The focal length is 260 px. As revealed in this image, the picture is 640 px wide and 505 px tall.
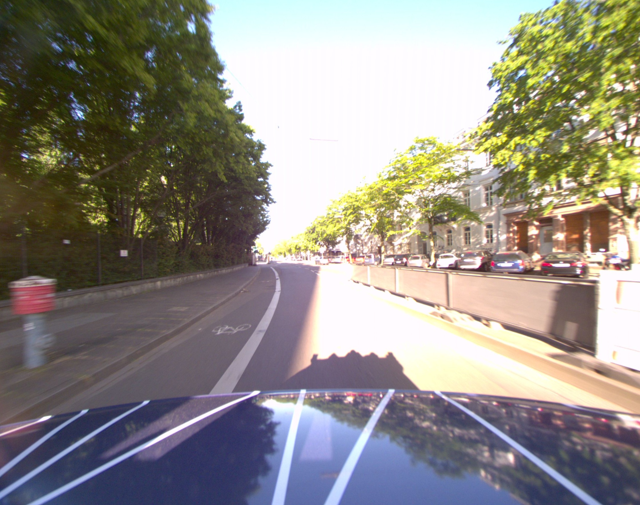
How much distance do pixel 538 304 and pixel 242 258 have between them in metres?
37.9

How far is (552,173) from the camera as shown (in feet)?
48.2

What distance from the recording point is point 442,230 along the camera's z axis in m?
32.5

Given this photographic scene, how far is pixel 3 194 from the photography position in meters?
5.71

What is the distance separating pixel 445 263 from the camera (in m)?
23.8

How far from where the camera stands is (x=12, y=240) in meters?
7.30

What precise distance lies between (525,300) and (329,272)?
1866cm

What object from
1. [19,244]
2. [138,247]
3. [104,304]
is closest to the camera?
[19,244]

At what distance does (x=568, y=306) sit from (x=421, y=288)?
139 inches

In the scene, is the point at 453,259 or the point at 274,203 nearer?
the point at 274,203

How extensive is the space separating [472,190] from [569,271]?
1606 centimetres

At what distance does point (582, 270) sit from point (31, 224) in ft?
73.4

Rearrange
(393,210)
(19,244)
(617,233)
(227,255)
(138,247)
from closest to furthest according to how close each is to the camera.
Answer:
1. (19,244)
2. (138,247)
3. (617,233)
4. (227,255)
5. (393,210)

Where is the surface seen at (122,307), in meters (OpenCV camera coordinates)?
(-6.54, 1.81, 8.15)

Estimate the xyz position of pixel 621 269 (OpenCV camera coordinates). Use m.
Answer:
(15.49, 0.89, 14.58)

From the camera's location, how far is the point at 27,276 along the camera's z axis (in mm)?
6865

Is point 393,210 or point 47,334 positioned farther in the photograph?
point 393,210

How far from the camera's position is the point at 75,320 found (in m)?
6.40

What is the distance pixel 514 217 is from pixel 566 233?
13.3 ft

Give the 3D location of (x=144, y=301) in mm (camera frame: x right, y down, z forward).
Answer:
(-6664, 1842, 9358)

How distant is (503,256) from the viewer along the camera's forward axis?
57.0 feet

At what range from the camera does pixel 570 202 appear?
19512 millimetres
